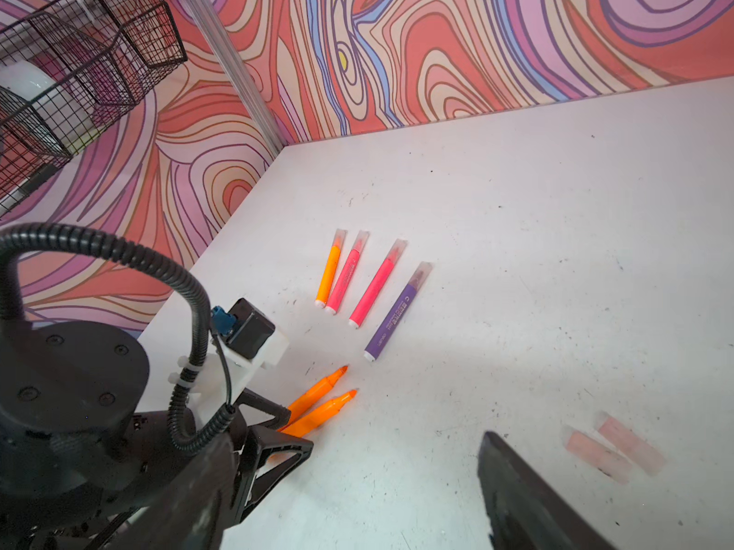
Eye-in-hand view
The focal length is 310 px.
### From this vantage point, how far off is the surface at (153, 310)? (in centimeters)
Approximately 61.6 centimeters.

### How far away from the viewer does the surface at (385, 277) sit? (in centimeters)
It's roughly 41.5 centimeters from the lens.

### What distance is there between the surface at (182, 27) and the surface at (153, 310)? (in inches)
Around 21.6 inches, point to point.

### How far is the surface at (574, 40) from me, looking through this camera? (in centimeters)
About 47.8 centimeters.

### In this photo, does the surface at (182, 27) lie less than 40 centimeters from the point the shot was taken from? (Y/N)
N

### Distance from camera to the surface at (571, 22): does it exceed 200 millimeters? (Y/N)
Y

